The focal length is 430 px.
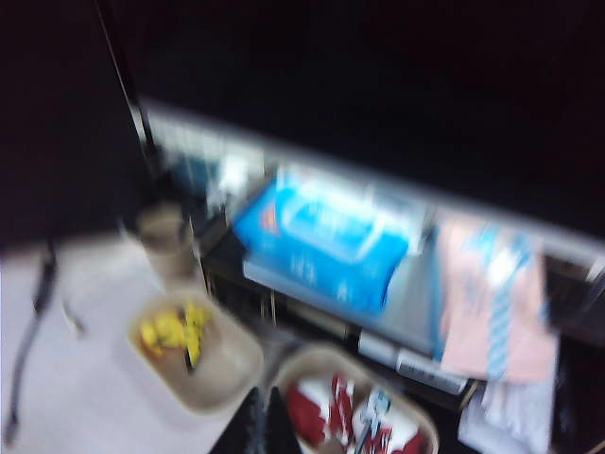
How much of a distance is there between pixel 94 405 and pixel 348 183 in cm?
41.2

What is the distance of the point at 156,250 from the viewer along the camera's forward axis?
60.8 centimetres

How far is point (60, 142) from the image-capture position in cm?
51.3

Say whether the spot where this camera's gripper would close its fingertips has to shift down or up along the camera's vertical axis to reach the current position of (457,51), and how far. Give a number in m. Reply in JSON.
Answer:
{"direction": "up", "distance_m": 0.166}

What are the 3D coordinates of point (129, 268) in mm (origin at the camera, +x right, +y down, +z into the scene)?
(-282, 67, 680)

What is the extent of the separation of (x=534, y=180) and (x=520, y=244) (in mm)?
127

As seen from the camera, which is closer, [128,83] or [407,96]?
[407,96]

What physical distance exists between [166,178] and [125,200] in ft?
0.25

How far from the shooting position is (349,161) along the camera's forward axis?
43.3cm

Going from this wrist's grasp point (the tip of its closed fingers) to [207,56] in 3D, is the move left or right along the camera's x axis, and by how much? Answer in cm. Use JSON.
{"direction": "left", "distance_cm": 8.8}

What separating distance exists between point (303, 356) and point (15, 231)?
1.449 feet

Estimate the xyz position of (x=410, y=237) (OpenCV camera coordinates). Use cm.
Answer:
(12.2, 1.5, 51.0)

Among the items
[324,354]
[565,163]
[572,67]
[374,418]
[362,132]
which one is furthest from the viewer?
[324,354]

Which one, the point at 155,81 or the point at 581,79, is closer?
the point at 581,79

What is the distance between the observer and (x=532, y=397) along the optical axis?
17.18 inches

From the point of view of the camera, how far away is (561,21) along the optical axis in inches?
10.93

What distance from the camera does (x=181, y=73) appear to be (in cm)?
44.7

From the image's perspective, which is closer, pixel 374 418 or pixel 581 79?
pixel 581 79

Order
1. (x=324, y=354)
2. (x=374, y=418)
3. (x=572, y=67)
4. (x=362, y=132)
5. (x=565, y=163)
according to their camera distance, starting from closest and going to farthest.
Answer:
(x=572, y=67) < (x=565, y=163) < (x=362, y=132) < (x=374, y=418) < (x=324, y=354)

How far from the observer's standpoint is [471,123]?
0.35 meters

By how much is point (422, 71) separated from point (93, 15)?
0.32 m

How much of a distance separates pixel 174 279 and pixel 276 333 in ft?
0.57

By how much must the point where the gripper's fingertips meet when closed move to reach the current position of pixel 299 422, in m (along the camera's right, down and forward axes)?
(-0.001, 0.179, 0.378)

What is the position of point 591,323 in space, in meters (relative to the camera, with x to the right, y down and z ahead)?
(0.323, 0.111, 0.491)

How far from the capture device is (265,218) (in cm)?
53.6

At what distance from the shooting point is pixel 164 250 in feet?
1.97

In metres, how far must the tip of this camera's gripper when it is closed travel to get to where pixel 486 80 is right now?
0.31
